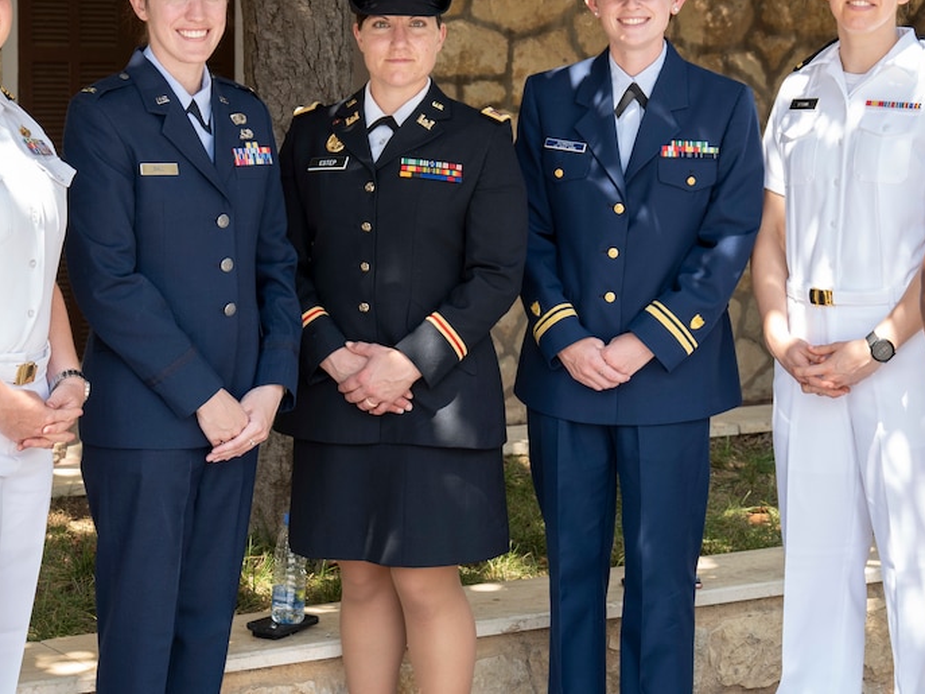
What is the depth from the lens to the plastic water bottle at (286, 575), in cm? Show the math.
Opposite edges: (289, 512), (283, 625)
Real span parallel to the image plane ≈ 26.2 cm
Span in the image = √((289 − 283)² + (625 − 512)²) = 113 px
Focal length ≈ 1600 px
Depth = focal length × real span / span in the image = 1600 × 26.2 / 113 = 371.0 cm
